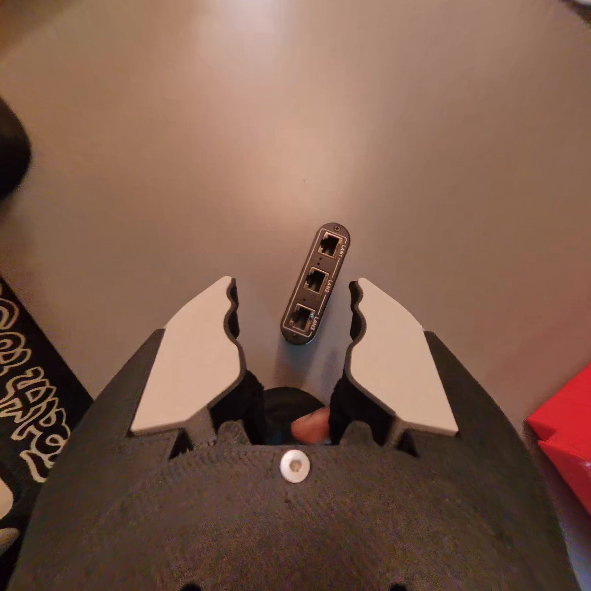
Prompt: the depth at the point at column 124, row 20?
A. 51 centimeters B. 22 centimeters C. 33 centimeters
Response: B

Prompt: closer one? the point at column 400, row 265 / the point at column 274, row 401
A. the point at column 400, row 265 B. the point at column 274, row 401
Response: B

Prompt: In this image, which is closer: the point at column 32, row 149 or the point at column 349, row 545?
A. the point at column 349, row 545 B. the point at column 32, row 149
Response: A

